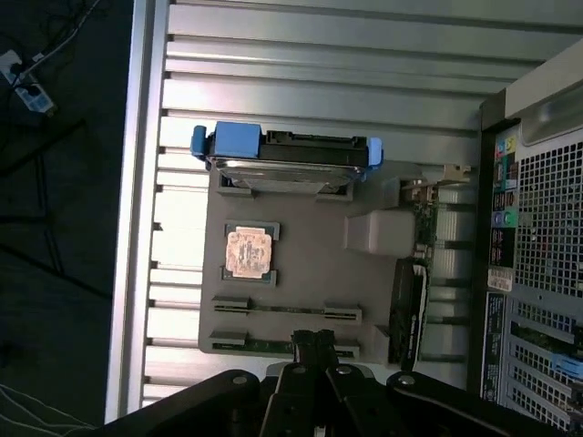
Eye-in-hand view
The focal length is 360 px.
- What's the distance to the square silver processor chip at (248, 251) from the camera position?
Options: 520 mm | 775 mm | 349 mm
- 349 mm
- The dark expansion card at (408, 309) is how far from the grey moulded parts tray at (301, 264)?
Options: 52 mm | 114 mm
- 114 mm
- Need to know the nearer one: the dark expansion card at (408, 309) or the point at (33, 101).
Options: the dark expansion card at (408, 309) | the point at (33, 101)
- the dark expansion card at (408, 309)
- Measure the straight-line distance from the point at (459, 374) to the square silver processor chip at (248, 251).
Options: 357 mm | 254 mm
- 254 mm
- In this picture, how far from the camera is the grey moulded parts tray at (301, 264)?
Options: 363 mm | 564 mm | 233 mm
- 363 mm
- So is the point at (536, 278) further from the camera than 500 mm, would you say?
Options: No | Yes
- No
